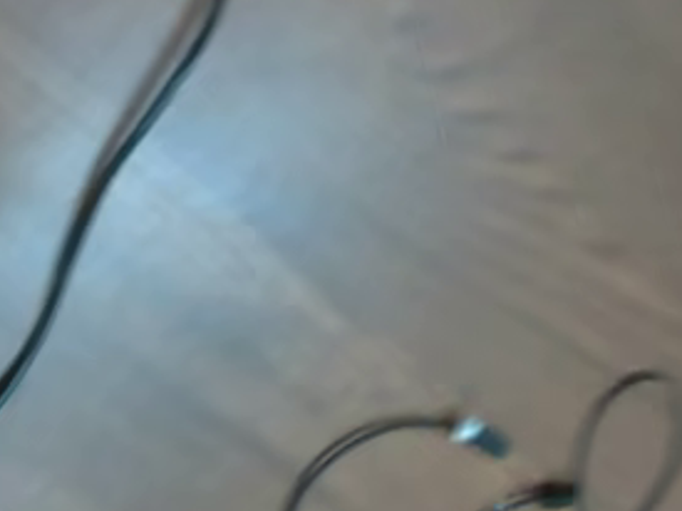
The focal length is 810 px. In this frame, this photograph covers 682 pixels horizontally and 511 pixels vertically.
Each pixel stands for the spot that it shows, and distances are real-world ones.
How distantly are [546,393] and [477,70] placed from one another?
0.584ft

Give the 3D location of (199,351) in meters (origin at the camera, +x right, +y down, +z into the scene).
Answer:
(-0.062, 0.042, 0.347)

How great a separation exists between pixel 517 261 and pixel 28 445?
0.822 ft

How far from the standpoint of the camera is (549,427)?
45.3 cm

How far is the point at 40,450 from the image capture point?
0.322 m

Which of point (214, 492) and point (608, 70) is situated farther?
point (608, 70)

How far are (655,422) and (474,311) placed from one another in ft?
0.523

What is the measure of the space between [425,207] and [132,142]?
0.469ft

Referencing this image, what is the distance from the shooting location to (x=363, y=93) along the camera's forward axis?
1.183 ft

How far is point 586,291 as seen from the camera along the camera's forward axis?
17.56 inches

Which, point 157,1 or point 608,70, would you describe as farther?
point 608,70

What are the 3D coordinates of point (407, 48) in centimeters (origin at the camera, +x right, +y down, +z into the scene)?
(2.9, -9.2, 36.7)

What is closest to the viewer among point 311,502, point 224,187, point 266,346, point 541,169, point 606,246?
point 224,187

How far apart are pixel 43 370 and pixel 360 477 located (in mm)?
167

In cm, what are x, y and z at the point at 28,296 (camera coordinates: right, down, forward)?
(-12.4, 1.6, 30.8)

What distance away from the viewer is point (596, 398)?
0.466 metres

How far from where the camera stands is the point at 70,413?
1.066 ft

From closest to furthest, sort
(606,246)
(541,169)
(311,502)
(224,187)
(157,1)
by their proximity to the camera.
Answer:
(157,1), (224,187), (311,502), (541,169), (606,246)

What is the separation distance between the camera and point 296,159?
351mm

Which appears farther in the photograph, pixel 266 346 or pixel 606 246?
pixel 606 246

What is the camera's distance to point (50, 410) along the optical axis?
0.321 meters

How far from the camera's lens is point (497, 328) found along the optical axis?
42.2cm

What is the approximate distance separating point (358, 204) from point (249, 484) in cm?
14.0
